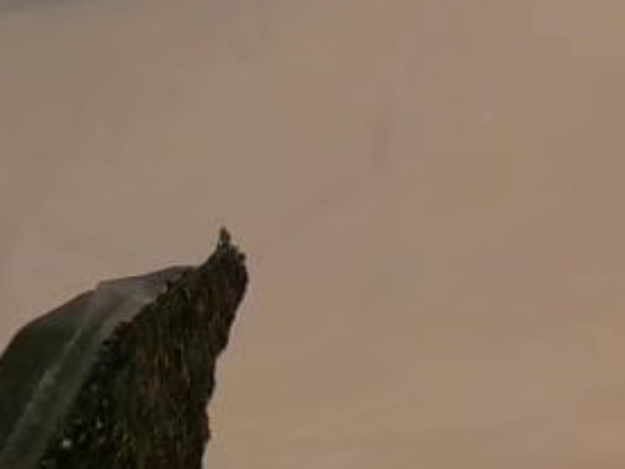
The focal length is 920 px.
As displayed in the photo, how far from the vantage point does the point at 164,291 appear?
91 millimetres

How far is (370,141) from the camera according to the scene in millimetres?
706

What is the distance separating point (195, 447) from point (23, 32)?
949 mm

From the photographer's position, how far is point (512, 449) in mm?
459

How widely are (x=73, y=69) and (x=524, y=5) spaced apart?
0.420 m

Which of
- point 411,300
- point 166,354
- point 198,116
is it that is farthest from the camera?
point 198,116

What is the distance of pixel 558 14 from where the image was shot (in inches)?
29.92

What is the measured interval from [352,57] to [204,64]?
13.9 cm

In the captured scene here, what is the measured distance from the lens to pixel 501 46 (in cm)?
75.0

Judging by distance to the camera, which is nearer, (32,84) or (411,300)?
(411,300)

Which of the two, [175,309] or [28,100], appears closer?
[175,309]

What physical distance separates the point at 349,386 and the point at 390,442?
4.9 centimetres

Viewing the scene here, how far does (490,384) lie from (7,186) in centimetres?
45.8

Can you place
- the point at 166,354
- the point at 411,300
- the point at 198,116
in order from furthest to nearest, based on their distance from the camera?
the point at 198,116
the point at 411,300
the point at 166,354

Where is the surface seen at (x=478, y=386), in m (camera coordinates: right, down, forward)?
(0.091, 0.082, 0.495)

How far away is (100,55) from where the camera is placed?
2.932 feet

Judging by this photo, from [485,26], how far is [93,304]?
0.730m

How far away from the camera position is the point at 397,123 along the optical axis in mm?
714

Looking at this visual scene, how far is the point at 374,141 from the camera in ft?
2.310

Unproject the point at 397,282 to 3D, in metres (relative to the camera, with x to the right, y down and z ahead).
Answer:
(0.054, 0.030, 0.573)

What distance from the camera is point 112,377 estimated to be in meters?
0.077

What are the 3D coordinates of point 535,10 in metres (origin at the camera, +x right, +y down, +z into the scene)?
(0.192, -0.193, 0.771)

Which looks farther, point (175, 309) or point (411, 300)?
point (411, 300)
